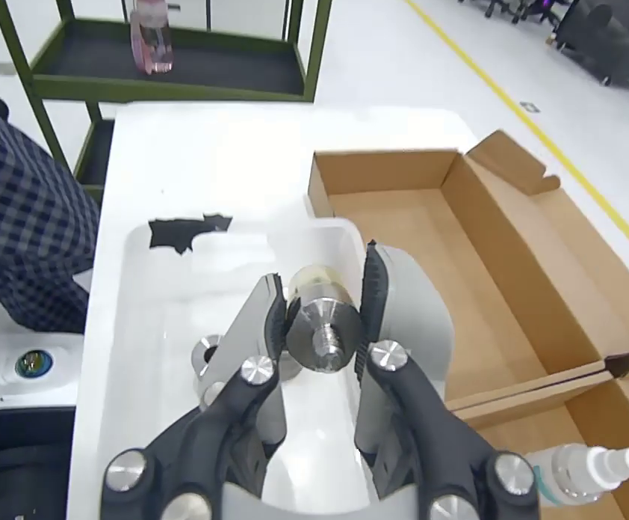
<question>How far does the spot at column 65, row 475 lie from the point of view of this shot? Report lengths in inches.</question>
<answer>~21.3 inches</answer>
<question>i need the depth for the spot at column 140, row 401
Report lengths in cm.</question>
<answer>~30.9 centimetres</answer>
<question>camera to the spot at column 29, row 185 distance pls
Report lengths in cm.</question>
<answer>~49.4 centimetres</answer>
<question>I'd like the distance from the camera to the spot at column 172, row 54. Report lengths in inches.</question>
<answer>~38.1 inches</answer>
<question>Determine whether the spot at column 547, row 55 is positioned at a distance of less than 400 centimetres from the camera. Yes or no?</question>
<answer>yes</answer>
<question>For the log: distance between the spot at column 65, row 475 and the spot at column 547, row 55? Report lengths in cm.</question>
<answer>~376.6 centimetres</answer>
